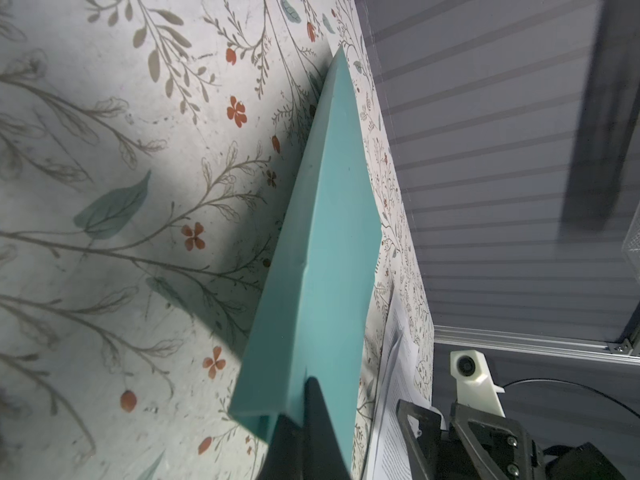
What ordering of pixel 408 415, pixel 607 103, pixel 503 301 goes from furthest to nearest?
pixel 503 301 → pixel 607 103 → pixel 408 415

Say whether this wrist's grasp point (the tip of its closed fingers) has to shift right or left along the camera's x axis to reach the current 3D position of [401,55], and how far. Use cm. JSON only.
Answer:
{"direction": "right", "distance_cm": 13.7}

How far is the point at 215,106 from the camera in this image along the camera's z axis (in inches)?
5.78

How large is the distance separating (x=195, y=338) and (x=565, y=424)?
1.00m

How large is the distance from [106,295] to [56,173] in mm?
43

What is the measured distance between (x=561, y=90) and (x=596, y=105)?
53 millimetres

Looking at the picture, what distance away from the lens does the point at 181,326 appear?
0.12m

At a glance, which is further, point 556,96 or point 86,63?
point 556,96

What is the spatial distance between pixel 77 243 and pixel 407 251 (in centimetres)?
56.1

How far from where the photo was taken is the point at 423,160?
1.818 feet

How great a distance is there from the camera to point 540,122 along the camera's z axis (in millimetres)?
457

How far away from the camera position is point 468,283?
0.75 meters

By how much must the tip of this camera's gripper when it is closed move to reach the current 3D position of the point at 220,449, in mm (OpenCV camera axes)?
(-44, 51, 42)

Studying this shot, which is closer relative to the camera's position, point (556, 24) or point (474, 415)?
point (474, 415)

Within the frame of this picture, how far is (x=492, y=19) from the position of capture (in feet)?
1.28

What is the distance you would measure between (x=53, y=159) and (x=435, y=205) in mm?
635

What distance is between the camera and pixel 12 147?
0.247ft

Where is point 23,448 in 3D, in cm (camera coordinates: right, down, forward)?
(-8.8, 5.8, 7.4)

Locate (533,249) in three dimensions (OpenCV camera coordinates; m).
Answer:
(0.461, 0.020, 0.620)

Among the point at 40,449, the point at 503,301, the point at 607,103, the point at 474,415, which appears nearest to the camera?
the point at 40,449

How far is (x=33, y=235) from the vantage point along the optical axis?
0.257 feet

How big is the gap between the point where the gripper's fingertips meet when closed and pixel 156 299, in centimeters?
7.1

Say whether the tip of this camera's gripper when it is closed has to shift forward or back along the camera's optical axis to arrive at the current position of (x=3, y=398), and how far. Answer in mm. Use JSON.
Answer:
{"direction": "back", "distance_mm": 23}

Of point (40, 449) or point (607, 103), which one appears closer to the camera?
point (40, 449)

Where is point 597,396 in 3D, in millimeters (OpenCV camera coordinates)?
(693, 367, 725)

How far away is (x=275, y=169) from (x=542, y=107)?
0.47 metres

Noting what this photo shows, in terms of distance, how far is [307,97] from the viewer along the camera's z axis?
24.0cm
